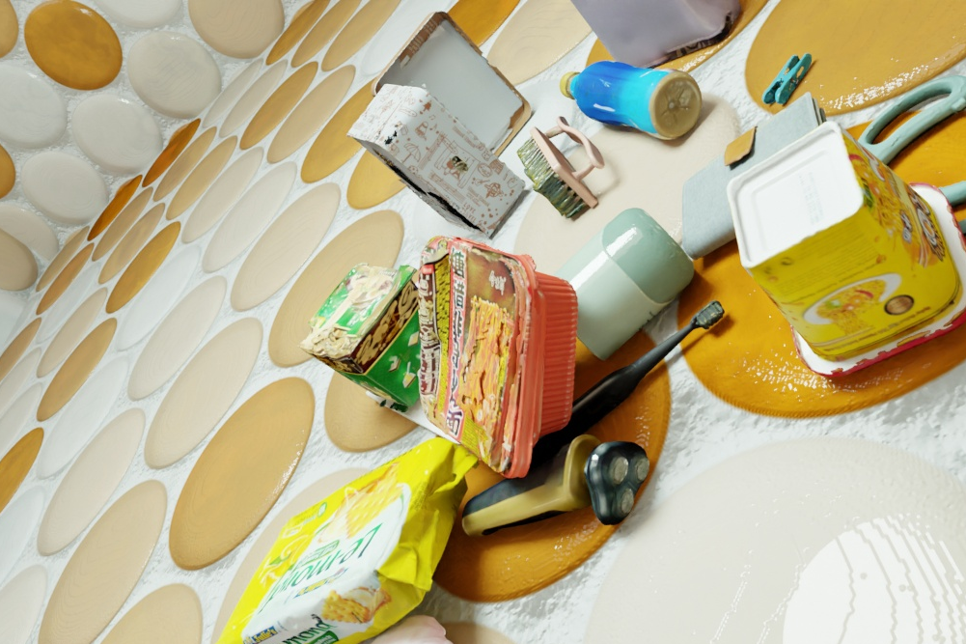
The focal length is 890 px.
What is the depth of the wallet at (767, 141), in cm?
71.6
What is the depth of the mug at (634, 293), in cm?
73.7
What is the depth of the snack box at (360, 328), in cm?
88.7
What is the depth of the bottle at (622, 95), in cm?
92.7
